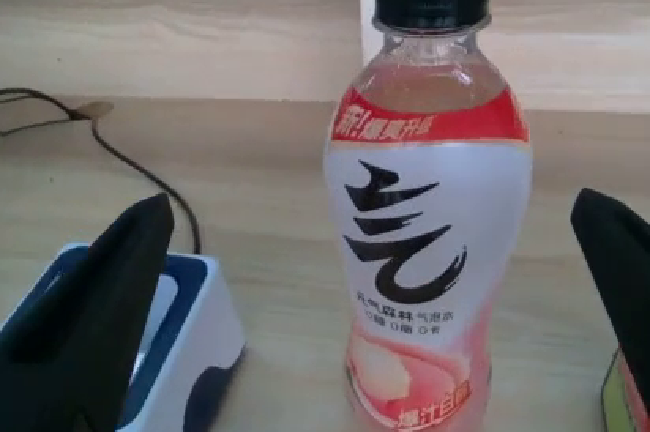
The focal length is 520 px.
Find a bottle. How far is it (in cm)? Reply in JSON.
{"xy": [426, 156], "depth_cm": 13.3}
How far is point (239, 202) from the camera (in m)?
0.410
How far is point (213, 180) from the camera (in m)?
0.437
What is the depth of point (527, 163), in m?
0.148
